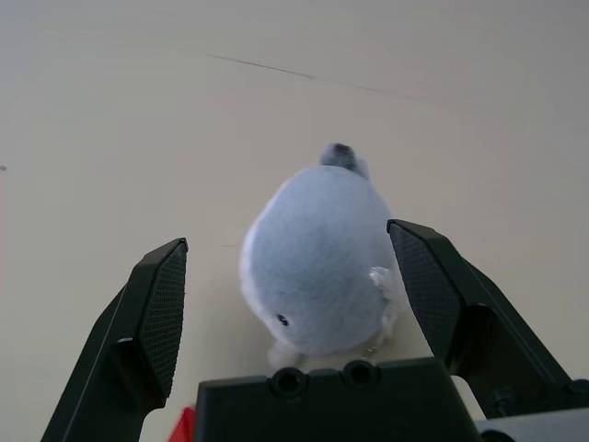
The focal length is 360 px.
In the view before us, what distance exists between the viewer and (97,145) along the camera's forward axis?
0.25 metres

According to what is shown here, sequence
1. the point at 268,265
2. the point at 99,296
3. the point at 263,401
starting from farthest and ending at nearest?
the point at 99,296 → the point at 268,265 → the point at 263,401

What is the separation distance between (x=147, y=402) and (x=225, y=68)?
0.27 m

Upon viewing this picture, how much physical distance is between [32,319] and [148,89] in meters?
0.18

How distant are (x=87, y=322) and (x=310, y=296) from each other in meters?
0.13

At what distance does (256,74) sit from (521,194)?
220 millimetres

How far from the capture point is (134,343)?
0.261 ft

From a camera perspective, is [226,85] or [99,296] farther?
[226,85]

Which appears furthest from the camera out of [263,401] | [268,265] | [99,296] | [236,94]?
[236,94]

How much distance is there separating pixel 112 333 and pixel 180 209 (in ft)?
0.52

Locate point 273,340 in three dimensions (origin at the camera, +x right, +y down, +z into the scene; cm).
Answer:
(-0.9, 6.5, 19.7)

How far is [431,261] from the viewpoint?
0.10 meters

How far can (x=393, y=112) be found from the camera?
0.928 feet

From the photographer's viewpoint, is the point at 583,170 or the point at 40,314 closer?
the point at 40,314

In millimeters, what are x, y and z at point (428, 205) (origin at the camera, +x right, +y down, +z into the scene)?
(94, -10, 244)

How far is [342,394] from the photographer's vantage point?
6.2cm

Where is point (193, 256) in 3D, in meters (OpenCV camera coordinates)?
(-0.058, 0.021, 0.217)

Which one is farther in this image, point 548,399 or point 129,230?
point 129,230

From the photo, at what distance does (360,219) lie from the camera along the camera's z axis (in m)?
0.15

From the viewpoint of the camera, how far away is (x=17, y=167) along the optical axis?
239mm

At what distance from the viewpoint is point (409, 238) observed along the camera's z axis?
0.12 meters

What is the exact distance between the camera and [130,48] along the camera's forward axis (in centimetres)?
30.0

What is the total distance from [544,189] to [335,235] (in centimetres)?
20.3
